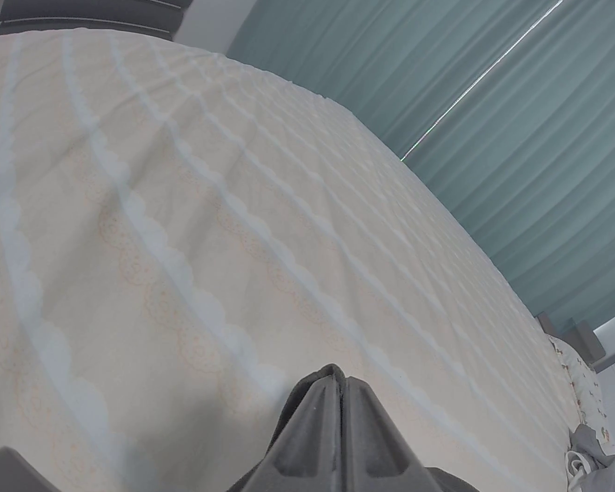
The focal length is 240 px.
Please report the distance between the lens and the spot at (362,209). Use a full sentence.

The spot at (362,209) is at a depth of 34.7 cm.

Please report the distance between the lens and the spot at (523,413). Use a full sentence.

The spot at (523,413) is at a depth of 24.7 cm.

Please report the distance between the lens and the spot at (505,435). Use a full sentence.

The spot at (505,435) is at a depth of 19.0 cm.

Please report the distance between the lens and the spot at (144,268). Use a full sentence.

The spot at (144,268) is at a depth of 12.4 cm.

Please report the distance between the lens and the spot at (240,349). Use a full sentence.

The spot at (240,349) is at a depth of 12.7 cm.

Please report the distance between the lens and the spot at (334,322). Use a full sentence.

The spot at (334,322) is at a depth of 17.7 cm.

